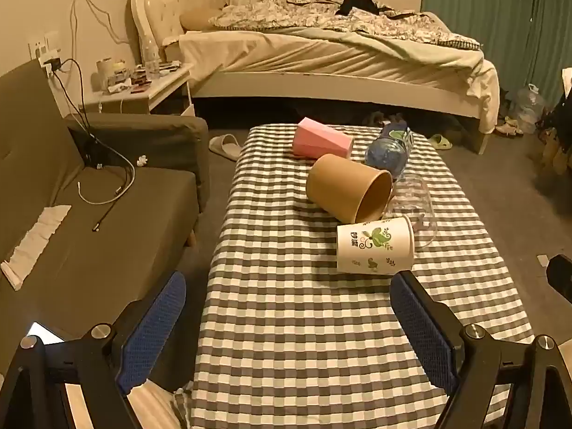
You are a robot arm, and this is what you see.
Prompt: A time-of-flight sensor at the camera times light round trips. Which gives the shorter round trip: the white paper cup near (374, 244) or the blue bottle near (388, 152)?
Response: the white paper cup

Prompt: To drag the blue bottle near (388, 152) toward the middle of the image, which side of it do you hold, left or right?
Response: left

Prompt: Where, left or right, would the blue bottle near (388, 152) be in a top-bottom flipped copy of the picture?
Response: right

